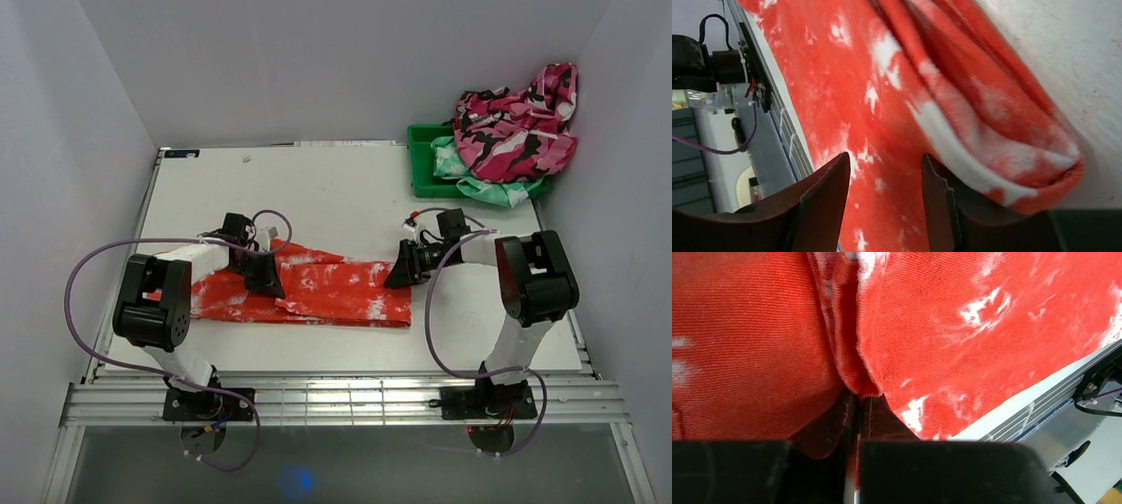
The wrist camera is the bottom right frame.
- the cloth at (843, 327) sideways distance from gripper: 0.007 m to the left
